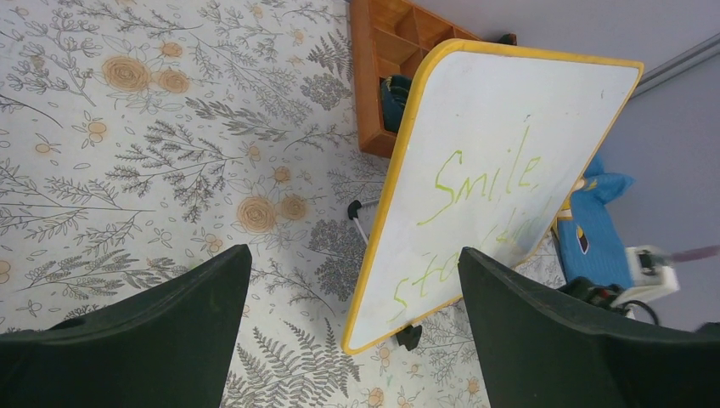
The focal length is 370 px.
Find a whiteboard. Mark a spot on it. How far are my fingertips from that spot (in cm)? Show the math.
Where the fingertips would meet: pixel (356, 254), depth ≈ 14.9 cm
Whiteboard: pixel (514, 108), depth ≈ 27.0 cm
Ahead = object depth − fingertip depth = 27.0 − 14.9 = 12.1 cm
Right of the fingertips ≈ 11.5 cm
Down from the fingertips ≈ -9.3 cm
Total distance = √(ahead² + right² + down²) = √(12.1² + 11.5² + (-9.3)²) = 19.1 cm
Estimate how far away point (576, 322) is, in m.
0.07
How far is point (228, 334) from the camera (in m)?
0.12
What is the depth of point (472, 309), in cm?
13.2
